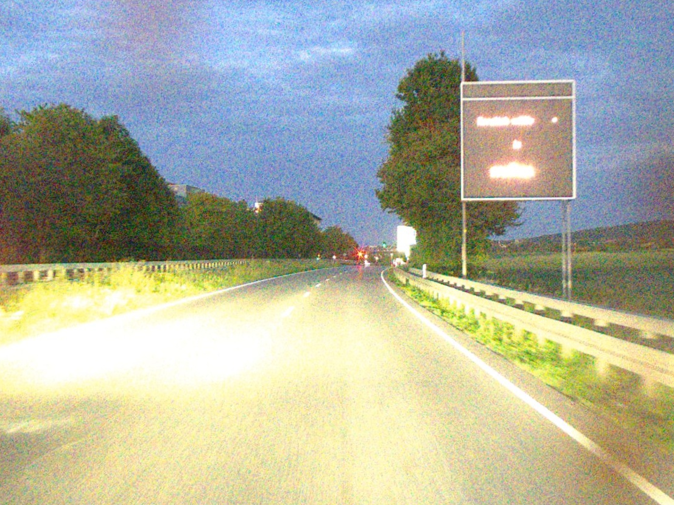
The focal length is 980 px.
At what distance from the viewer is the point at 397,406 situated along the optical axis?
33.1ft

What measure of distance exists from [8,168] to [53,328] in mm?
49451

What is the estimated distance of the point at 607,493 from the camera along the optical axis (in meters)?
6.40

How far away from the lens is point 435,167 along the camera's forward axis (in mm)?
54307

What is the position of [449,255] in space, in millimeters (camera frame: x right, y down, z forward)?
(5745, 137, 50358)

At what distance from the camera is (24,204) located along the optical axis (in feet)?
200

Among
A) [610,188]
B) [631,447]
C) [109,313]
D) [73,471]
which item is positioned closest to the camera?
[73,471]

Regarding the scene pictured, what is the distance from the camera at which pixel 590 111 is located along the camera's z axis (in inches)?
1220

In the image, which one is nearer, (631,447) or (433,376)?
(631,447)

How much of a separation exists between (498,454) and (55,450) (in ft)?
11.3

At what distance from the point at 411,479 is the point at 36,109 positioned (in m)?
69.5

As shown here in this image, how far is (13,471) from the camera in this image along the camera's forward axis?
22.7 feet

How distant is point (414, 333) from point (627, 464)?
12303 millimetres

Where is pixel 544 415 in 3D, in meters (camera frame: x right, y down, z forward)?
(2.05, 1.54, 9.69)

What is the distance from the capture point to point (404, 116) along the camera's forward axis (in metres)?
59.2

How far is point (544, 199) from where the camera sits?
3113cm

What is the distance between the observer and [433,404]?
33.6 feet

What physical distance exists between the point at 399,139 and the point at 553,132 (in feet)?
91.2

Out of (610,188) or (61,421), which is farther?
(610,188)

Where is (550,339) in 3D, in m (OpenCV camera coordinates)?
(3.79, 1.48, 17.42)

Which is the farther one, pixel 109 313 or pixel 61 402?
pixel 109 313

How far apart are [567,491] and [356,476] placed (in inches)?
56.8

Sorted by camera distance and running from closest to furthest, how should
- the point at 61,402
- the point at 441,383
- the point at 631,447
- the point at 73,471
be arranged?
the point at 73,471 < the point at 631,447 < the point at 61,402 < the point at 441,383
